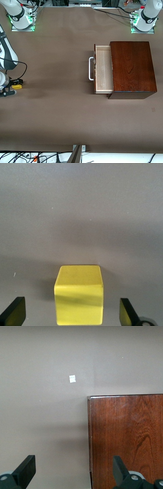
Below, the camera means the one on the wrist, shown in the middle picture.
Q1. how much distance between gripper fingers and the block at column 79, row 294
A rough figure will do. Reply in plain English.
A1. 0.01 metres from the fingertips.

